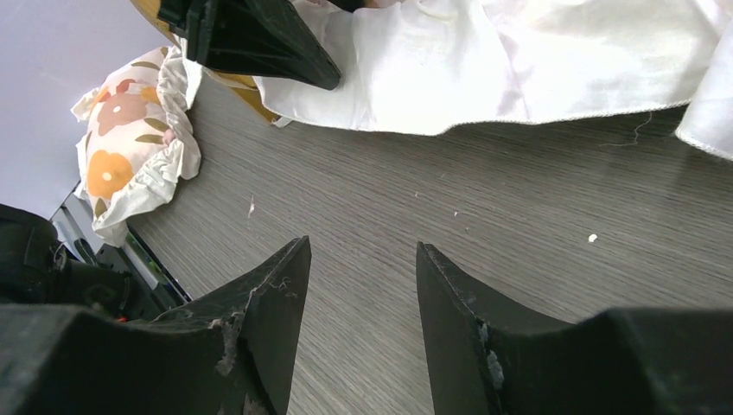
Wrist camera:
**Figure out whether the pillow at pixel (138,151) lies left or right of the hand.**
Left

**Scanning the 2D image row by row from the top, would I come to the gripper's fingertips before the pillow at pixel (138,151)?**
No

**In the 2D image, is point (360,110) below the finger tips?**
No

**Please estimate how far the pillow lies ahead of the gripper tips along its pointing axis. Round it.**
Approx. 9 in

